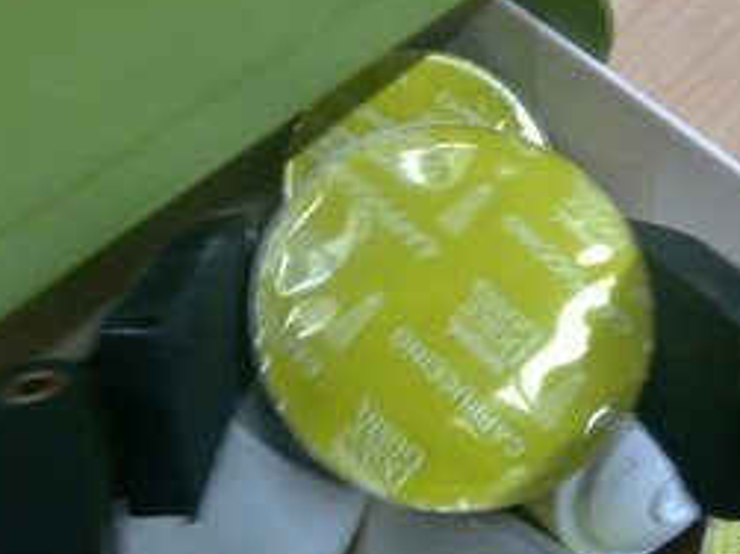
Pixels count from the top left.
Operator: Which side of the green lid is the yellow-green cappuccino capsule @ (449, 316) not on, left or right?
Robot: left
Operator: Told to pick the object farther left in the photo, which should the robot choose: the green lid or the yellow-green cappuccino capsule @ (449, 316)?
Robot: the green lid
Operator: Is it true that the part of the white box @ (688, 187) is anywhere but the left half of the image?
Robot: yes
